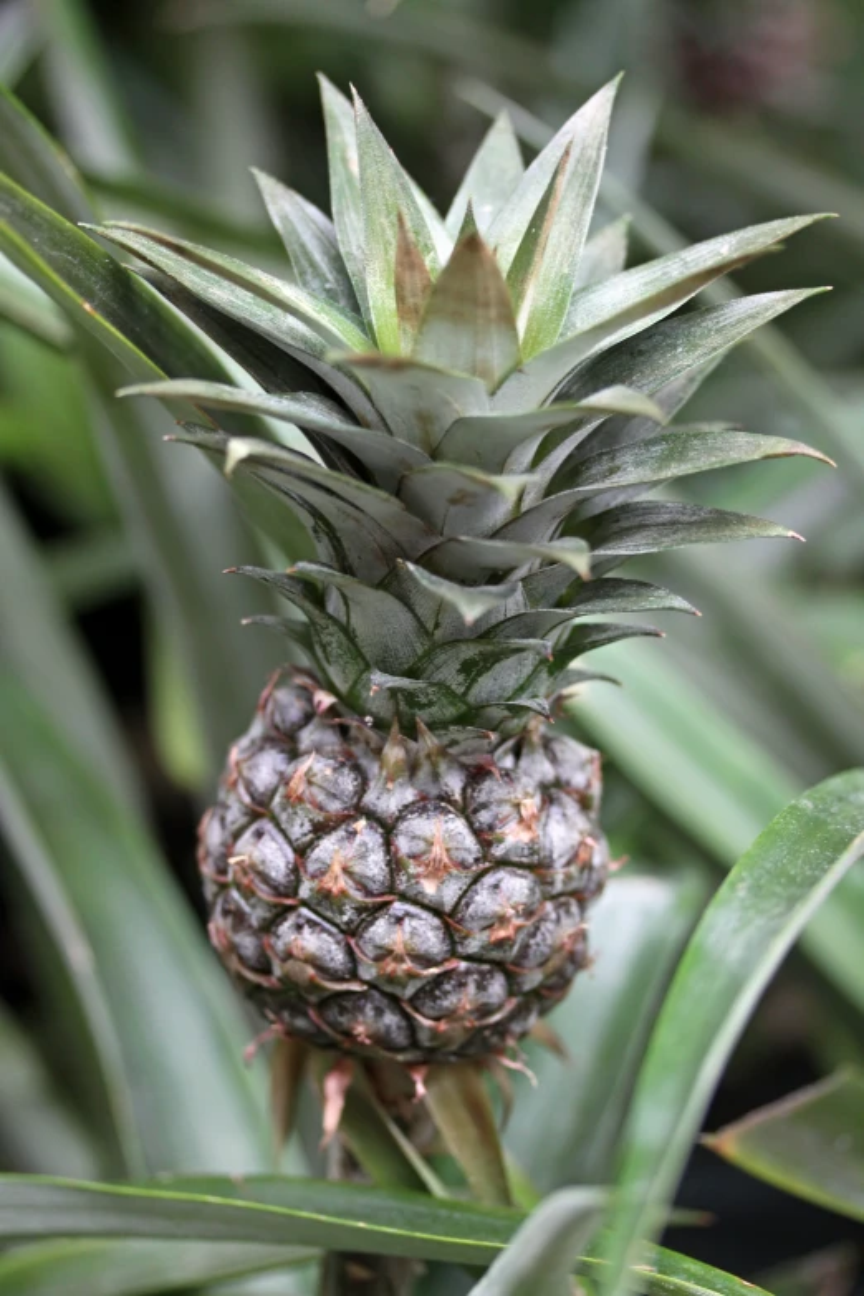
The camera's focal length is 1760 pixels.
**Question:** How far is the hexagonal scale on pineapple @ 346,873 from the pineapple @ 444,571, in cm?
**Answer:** Roughly 7.6 cm in a straight line.

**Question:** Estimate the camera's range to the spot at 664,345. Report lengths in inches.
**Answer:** I'd estimate 16.6 in.

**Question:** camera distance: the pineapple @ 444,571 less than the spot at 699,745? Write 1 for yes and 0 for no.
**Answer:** 1

